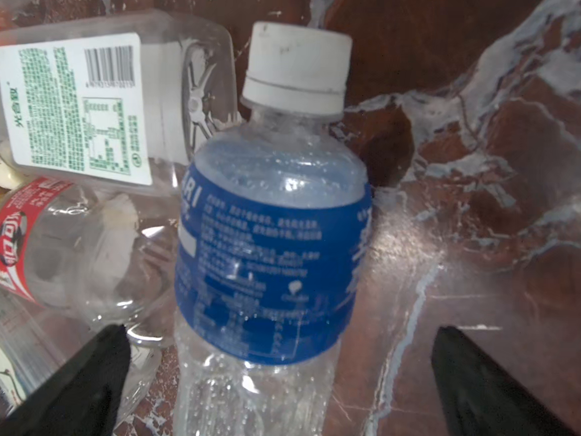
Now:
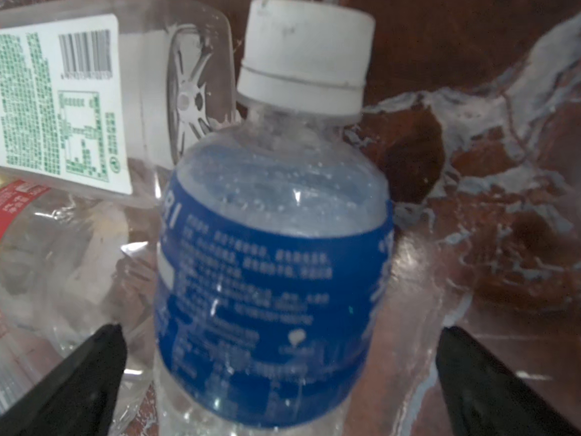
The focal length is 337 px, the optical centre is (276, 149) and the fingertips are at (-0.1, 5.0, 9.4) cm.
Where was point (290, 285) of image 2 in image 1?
[290, 245]
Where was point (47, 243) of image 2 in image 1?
[75, 230]
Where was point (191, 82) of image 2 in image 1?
[199, 88]
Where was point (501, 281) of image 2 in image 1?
[462, 249]
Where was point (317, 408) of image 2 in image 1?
[312, 347]
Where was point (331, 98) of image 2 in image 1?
[319, 102]
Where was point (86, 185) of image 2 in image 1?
[109, 178]
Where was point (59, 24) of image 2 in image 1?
[84, 40]
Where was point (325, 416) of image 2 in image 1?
[318, 356]
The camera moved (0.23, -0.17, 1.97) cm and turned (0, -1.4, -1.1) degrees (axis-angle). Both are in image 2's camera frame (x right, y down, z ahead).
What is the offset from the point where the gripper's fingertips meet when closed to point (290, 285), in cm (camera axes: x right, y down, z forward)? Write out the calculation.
In image 1: (290, 245)
Lens distortion: small
Corrected for the turn = (290, 245) rotated by (0, 1.4, 1.1) degrees = (296, 245)
Parallax in y = 245 − 285 = -40 px
Pixels from centre = 245 − 149 = 96 px
Depth = (focal length × move down − pixels from centre × move ahead) / parallax = (337 × (-0.17) − 96 × 1.97) / (-40) = (-57.29 − 189.12) / (-40) = -246.41 / (-40) = 6.2 cm
Right of the camera ≈ 0.3 cm
Down from the camera ≈ 2.3 cm
From the fingertips = (right, down, depth) − fingertips = (0.3, 2.3, 6.2) − (-0.1, 5.0, 9.4) = (0.4, -2.7, -3.2) cm
Between the fingers? no
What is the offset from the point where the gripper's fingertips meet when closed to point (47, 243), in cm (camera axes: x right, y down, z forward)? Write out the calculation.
In image 1: (75, 230)
Lens distortion: small
Corrected for the turn = (75, 230) rotated by (0, 1.4, 1.1) degrees = (85, 225)
Parallax in x = 85 − 47 = 38 px
Pixels from centre = 85 − 276 = -191 px
Depth = (focal length × move right − pixels from centre × move ahead) / parallax = (337 × 0.23 − (-191) × 1.97) / 38 = (77.51 − (-376.27)) / 38 = 453.78 / 38 = 11.9 cm
Right of the camera ≈ -8.1 cm
Down from the camera ≈ 3.1 cm
From the fingertips = (right, down, depth) − fingertips = (-8.1, 3.1, 11.9) − (-0.1, 5.0, 9.4) = (-8.0, -1.9, 2.5) cm
Between the fingers? no
